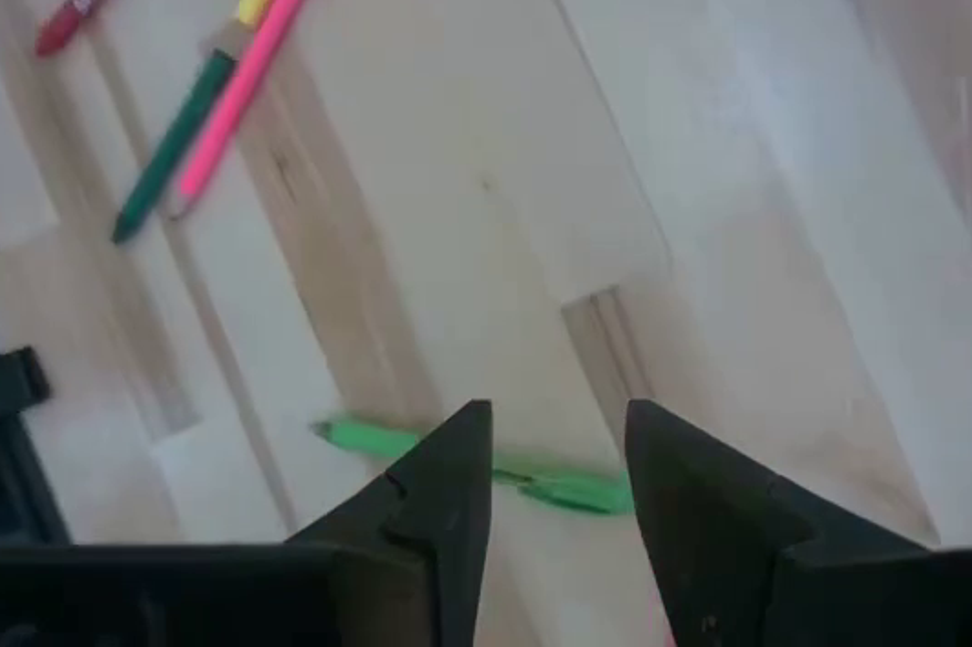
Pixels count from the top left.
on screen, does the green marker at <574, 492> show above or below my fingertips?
In the frame, the green marker at <574, 492> is below the fingertips.

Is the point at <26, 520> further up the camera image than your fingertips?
No.

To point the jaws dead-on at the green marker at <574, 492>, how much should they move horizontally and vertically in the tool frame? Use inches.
It's 0.6 inches to the right and 3.0 inches down in the gripper's frame.

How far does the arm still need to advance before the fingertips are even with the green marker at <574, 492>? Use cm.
Roughly 8.0 centimetres.

